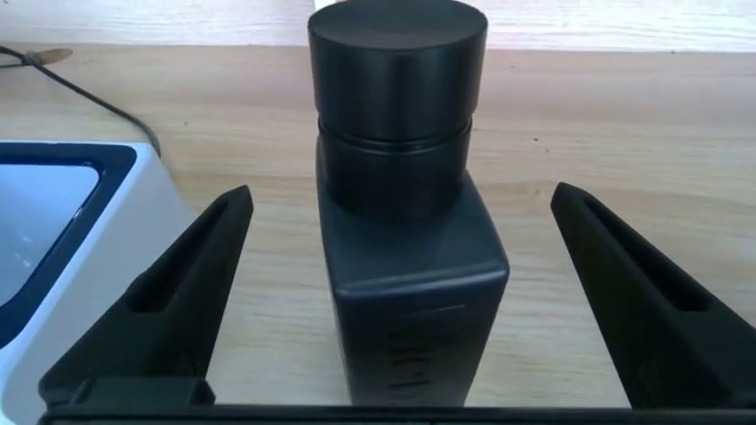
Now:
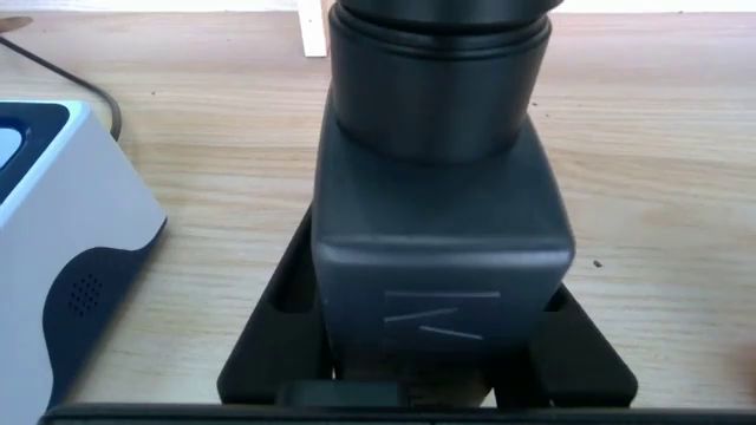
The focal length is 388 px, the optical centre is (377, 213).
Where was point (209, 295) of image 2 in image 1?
[245, 312]
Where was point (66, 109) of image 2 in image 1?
[134, 150]
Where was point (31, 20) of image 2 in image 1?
[71, 52]
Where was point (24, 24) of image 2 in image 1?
[65, 56]
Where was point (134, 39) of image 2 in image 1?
[165, 71]
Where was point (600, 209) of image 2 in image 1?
hidden
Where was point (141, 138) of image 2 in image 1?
[178, 167]
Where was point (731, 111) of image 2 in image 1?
[714, 149]
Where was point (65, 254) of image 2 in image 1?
[130, 275]
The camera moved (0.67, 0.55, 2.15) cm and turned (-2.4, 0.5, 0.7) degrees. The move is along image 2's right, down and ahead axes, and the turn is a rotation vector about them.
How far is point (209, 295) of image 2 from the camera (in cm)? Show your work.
In image 1: (245, 312)
Lens distortion: small
Corrected for the turn = (245, 312) rotated by (2.4, -0.5, -0.7) degrees = (244, 297)
Shift in x = 244 - 209 = 35 px
Pixels from centre = 244 - 377 = -133 px
Depth = (focal length × move right - pixels from centre × move ahead) / shift = (388 × 0.67 - (-133) × 2.15) / 35 = (259.96 - (-285.95)) / 35 = 545.91 / 35 = 15.6 cm
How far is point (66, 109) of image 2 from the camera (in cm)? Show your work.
In image 1: (134, 150)
Lens distortion: small
Corrected for the turn = (134, 150) rotated by (2.4, -0.5, -0.7) degrees = (127, 136)
Shift in x = 127 - 66 = 61 px
Pixels from centre = 127 - 377 = -250 px
Depth = (focal length × move right - pixels from centre × move ahead) / shift = (388 × 0.67 - (-250) × 2.15) / 61 = (259.96 - (-537.5)) / 61 = 797.46 / 61 = 13.1 cm
